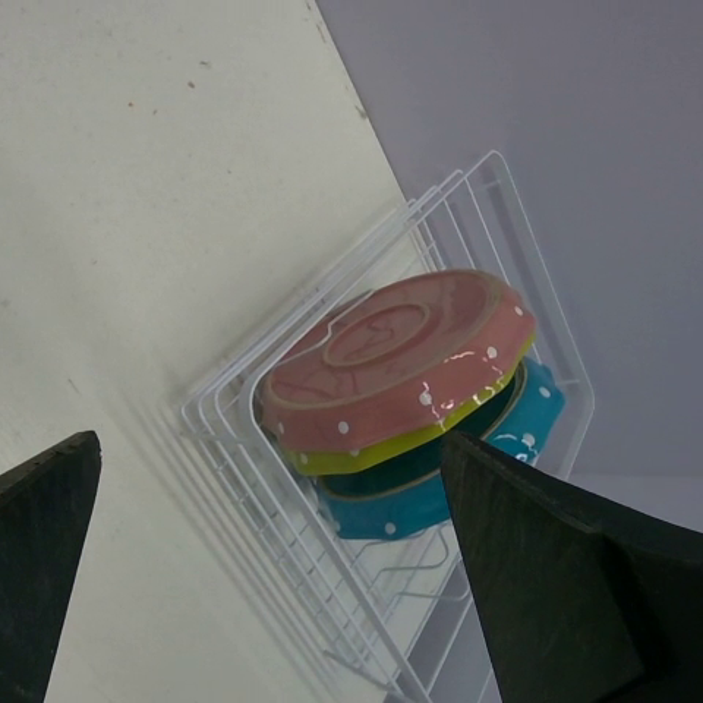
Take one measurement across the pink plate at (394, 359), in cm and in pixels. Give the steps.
Physical size ≈ 18.0 cm
Opposite edges: (262, 418), (523, 309)
Size in the image = √((523 − 262)² + (418 − 309)²) = 283 px
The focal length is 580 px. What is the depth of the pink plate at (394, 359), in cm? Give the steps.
Depth = focal length × physical size / size in the image = 580 × 18.0 / 283 = 36.9 cm
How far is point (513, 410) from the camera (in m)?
0.35
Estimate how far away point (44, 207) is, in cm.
35.7
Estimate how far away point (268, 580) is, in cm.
44.3
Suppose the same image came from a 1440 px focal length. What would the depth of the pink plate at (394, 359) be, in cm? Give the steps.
Depth = focal length × physical size / size in the image = 1440 × 18.0 / 283 = 91.6 cm
